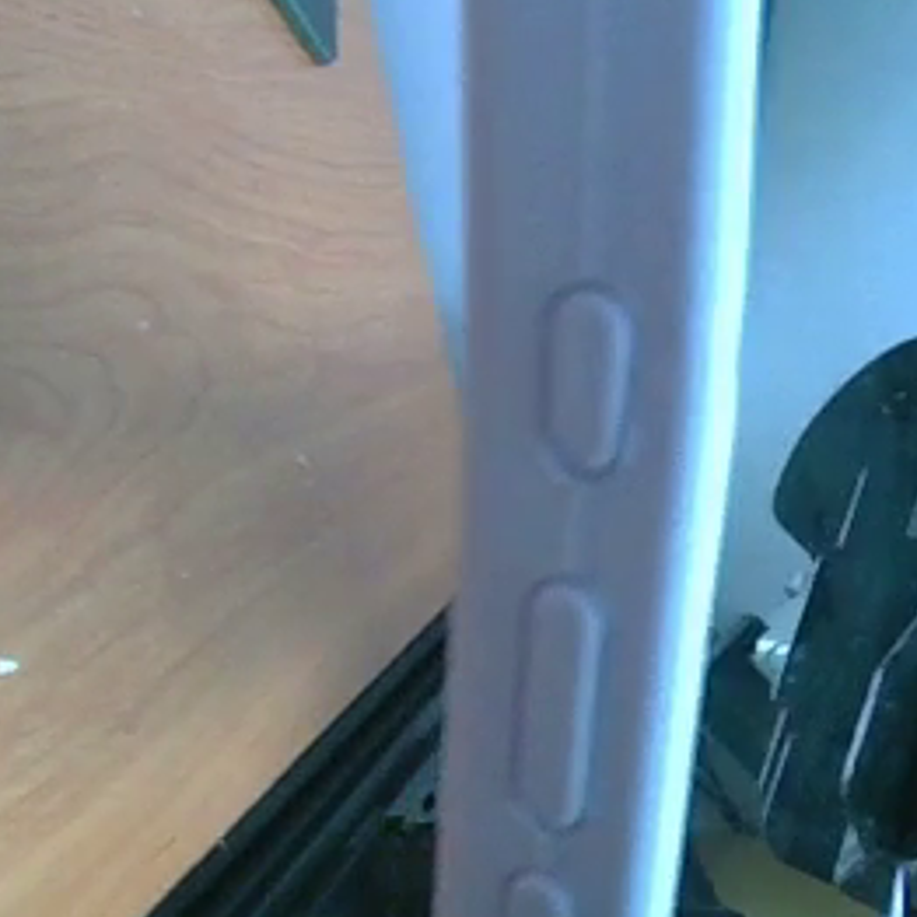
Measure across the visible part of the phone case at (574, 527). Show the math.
True span: about 1.2 cm
Opposite edges: (464, 524), (723, 532)
Span in the image = sqrt((723 - 464)^2 + (532 - 524)^2) = 259 px
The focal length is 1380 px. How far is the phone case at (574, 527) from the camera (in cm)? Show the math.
Depth = focal length * true span / span in the image = 1380 * 1.2 / 259 = 6.4 cm
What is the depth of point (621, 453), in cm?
6.4
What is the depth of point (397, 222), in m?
0.680
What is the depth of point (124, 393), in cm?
39.6
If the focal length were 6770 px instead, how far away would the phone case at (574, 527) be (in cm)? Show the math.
Depth = focal length * true span / span in the image = 6770 * 1.2 / 259 = 31.4 cm
